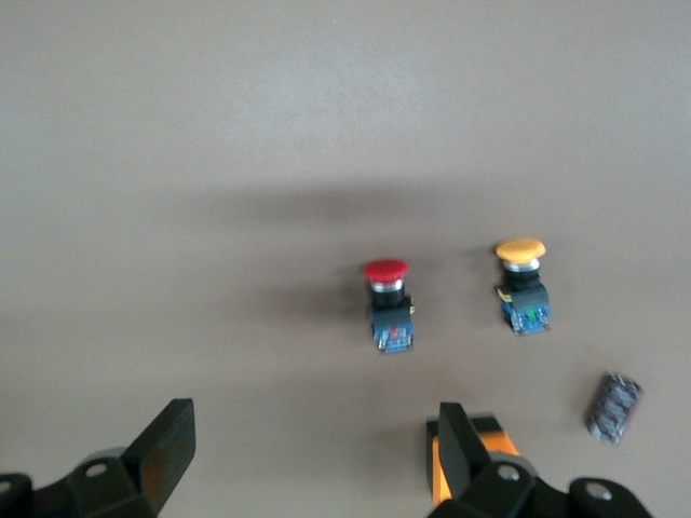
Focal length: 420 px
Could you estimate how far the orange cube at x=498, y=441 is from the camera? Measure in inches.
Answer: 15.3 inches
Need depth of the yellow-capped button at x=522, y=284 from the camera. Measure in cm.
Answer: 36.0 centimetres
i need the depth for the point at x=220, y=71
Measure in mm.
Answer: 331 millimetres
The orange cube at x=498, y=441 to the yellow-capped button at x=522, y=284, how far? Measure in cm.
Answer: 15.2 centimetres
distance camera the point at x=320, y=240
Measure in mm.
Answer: 369 millimetres
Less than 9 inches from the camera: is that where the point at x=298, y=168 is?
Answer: no
